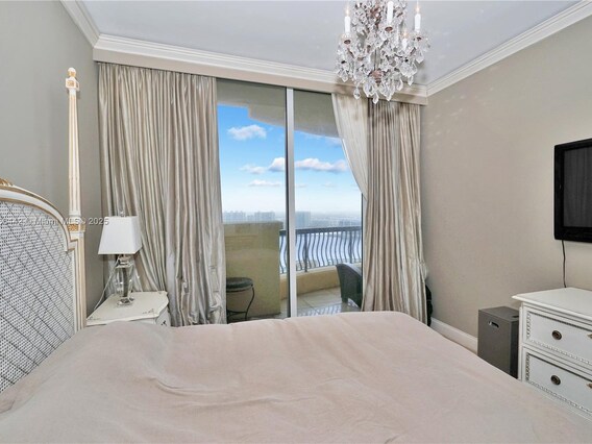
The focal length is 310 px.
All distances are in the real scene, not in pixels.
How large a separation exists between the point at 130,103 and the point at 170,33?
0.64m

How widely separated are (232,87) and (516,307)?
10.5 feet

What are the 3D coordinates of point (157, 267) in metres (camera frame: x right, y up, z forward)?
(-1.16, -0.38, 2.64)

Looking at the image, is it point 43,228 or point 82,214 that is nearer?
point 43,228

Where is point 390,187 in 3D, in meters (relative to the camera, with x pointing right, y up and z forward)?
(1.04, 0.38, 3.32)

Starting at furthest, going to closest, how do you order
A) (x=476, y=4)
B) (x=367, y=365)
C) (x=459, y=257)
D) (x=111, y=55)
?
(x=459, y=257) > (x=111, y=55) > (x=476, y=4) > (x=367, y=365)

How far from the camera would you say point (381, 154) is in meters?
3.31

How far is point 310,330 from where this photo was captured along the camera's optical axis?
1.69 m

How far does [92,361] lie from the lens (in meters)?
1.10

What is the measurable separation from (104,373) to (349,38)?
1.81 metres

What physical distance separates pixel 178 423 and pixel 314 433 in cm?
43

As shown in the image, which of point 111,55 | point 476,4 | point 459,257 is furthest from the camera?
point 459,257

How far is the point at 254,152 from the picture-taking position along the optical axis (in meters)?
3.03

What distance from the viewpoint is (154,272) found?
8.60 ft

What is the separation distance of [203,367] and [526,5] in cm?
299

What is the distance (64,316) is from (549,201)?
10.4 ft

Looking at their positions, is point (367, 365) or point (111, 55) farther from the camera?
point (111, 55)

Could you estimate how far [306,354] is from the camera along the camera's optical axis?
144 centimetres

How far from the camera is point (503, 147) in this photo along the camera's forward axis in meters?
2.60

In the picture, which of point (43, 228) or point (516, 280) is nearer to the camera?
point (43, 228)

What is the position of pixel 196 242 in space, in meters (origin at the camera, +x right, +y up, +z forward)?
(-0.88, -0.18, 2.76)

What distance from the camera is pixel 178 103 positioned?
8.85 feet

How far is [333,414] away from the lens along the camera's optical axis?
3.36 ft
